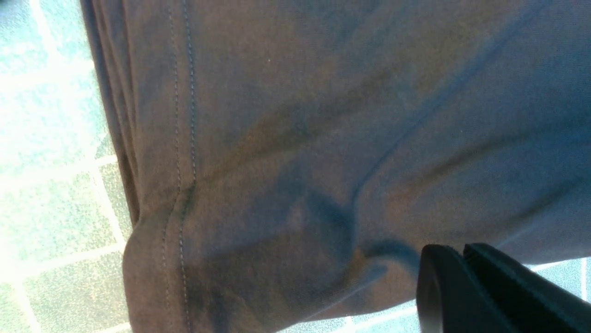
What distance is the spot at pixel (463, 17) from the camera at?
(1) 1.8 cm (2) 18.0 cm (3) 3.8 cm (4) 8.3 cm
2
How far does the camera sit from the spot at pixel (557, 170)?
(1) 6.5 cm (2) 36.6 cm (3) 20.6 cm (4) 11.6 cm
3
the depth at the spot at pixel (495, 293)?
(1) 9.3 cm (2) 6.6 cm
1
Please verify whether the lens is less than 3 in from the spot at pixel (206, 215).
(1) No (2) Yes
1
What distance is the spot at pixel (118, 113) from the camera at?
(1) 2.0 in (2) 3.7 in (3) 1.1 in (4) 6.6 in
4
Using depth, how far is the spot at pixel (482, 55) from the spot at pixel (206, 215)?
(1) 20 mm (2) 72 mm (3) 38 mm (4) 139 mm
4
